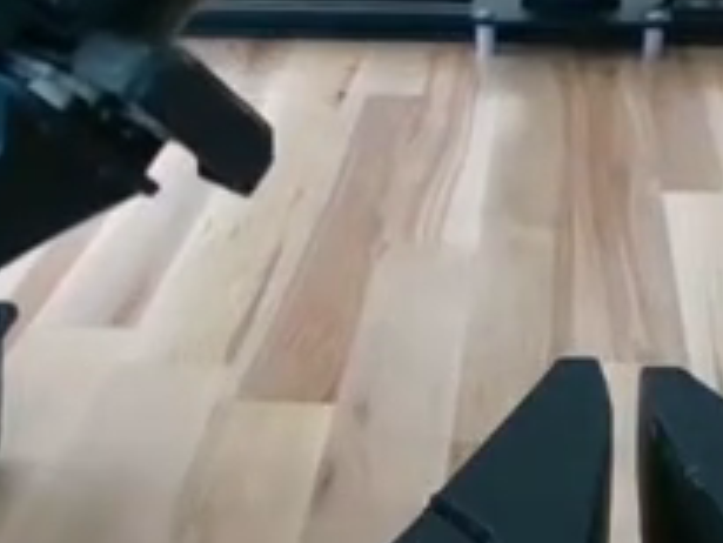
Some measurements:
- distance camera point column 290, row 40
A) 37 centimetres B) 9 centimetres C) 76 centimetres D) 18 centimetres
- C
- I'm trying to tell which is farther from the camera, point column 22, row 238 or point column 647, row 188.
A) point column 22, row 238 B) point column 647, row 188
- B
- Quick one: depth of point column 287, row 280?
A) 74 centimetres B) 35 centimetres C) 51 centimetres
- C
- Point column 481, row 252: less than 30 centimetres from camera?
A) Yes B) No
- B
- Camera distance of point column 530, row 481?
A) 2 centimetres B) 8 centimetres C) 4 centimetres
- B
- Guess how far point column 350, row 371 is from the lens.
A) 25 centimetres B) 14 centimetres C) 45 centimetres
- C
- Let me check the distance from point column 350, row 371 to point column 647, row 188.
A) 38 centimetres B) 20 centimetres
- B
